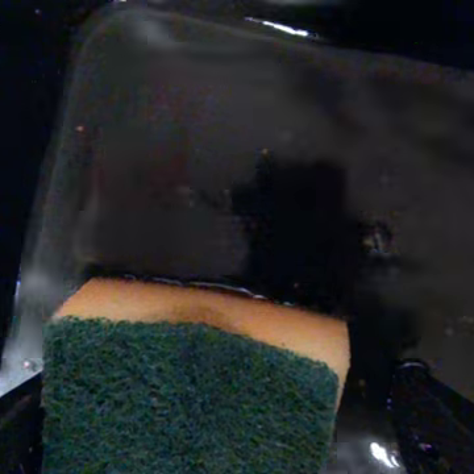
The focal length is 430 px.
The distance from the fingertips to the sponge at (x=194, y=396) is 2 centimetres.
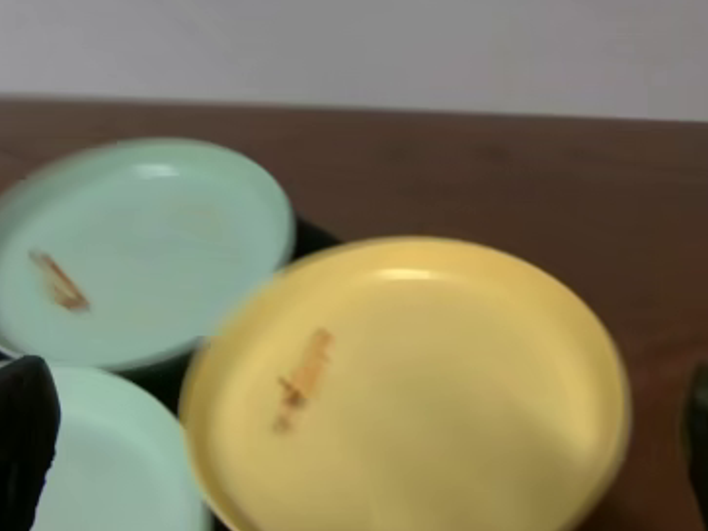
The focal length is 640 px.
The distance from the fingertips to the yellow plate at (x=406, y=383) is 21 centimetres.
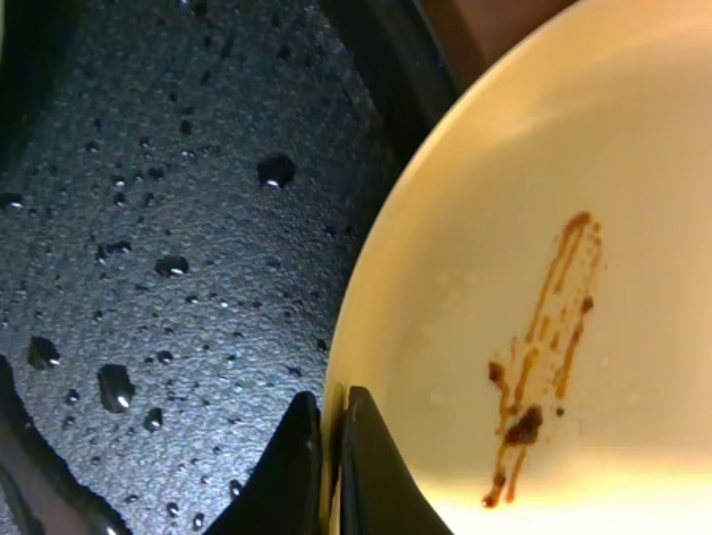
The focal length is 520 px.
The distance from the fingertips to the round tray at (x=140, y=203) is 8 centimetres.
